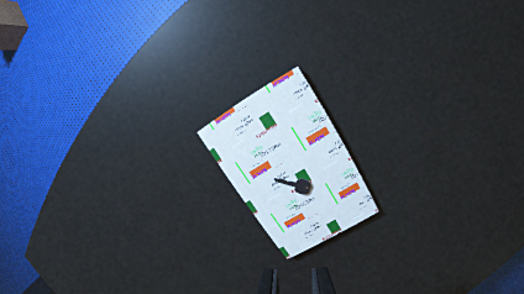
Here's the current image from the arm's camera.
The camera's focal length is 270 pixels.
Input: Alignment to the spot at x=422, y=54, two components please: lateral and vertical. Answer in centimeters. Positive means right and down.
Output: (+17.6, -16.3)
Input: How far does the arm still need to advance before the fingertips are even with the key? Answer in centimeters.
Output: 21.8
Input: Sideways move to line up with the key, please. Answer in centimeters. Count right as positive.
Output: +0.7
